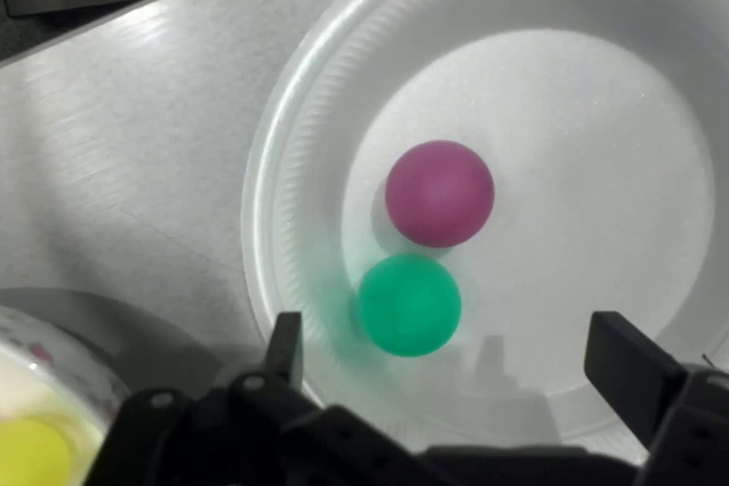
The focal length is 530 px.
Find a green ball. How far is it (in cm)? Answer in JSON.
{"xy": [408, 304], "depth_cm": 20.0}
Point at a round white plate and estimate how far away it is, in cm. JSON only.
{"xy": [568, 165], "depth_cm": 21.9}
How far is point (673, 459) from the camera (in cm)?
8.4
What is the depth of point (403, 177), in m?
0.193
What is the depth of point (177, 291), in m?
0.228
